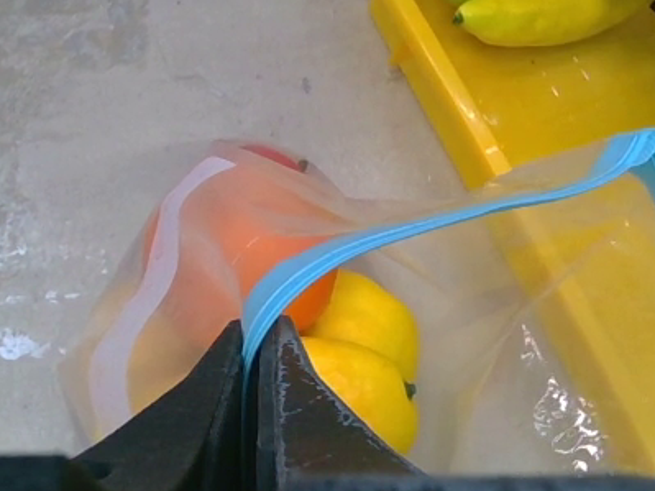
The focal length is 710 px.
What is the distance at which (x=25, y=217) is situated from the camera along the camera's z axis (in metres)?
0.373

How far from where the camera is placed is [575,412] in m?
0.389

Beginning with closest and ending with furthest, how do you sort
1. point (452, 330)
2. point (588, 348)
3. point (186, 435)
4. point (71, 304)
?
point (186, 435)
point (588, 348)
point (71, 304)
point (452, 330)

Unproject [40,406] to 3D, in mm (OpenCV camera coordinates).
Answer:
(-143, 80, 349)

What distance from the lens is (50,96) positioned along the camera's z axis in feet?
1.289

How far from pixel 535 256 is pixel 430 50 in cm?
11.8

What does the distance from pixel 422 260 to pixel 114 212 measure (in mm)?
173

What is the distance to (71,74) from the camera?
399 mm

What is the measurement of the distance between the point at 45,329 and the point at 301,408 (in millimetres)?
301

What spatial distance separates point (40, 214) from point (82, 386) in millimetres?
96

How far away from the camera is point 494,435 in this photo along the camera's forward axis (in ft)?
1.245

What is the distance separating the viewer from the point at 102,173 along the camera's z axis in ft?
1.266

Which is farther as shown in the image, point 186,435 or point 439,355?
point 439,355

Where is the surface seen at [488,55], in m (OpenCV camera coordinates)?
(0.100, -0.119, 0.440)

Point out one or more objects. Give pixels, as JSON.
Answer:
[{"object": "zipper", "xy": [652, 173]}]

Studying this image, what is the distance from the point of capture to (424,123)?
16.66 inches

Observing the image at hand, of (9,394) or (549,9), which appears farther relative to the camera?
(549,9)

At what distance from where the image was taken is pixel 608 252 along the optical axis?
1.364ft
